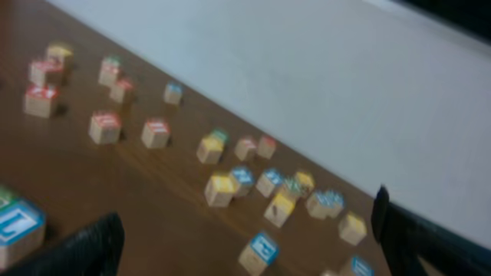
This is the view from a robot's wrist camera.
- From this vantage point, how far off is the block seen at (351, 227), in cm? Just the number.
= 40.8
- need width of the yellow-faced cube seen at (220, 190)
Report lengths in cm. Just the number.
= 3.9
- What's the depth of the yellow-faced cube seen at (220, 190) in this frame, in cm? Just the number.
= 34.1
